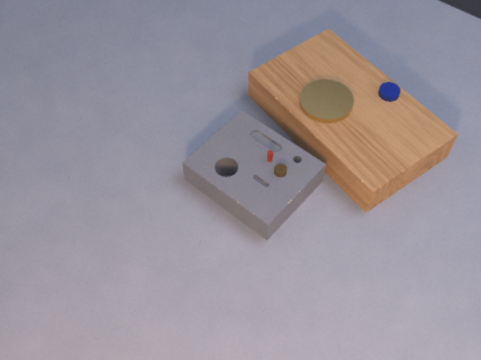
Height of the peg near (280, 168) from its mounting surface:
0.006 m
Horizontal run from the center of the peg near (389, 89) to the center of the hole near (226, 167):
0.189 m
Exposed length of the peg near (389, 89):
0.007 m
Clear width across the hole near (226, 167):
0.023 m
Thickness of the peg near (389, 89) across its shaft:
0.022 m
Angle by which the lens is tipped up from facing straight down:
34 deg
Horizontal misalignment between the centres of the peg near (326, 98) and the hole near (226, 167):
0.127 m
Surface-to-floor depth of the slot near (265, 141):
0.003 m
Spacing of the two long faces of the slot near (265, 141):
0.011 m
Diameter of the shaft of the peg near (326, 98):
0.055 m
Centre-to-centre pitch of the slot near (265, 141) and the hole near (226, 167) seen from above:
0.051 m
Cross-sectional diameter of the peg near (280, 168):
0.013 m
